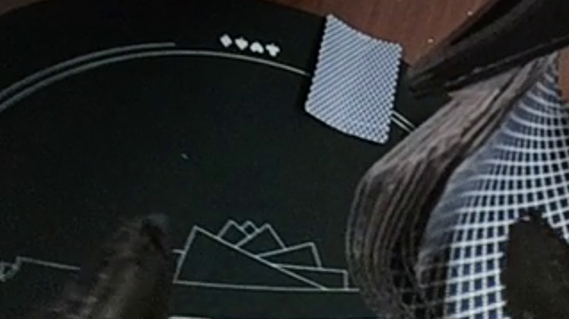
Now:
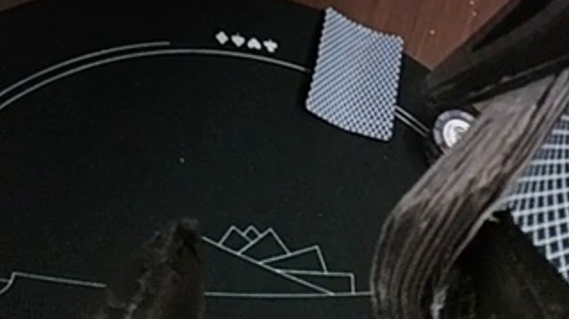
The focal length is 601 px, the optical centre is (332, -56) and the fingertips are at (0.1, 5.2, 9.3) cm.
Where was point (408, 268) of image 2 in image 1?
[379, 229]
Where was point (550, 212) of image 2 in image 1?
[518, 195]
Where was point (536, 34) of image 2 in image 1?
[504, 29]
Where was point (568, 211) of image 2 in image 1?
[535, 195]
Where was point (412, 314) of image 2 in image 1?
[383, 274]
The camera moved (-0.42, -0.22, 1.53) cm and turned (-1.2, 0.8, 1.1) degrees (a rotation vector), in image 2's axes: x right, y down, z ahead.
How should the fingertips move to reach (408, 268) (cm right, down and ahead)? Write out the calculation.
Same point in image 1: (379, 229)
Lens distortion: too large to triangulate
Depth ≈ 8.8 cm
Right of the camera ≈ 1.2 cm
Down from the camera ≈ 5.3 cm
Offset = (right, down, depth) − fingertips = (1.2, 5.3, 8.8) − (0.1, 5.2, 9.3) = (1.1, 0.1, -0.5) cm
Between the fingers? yes
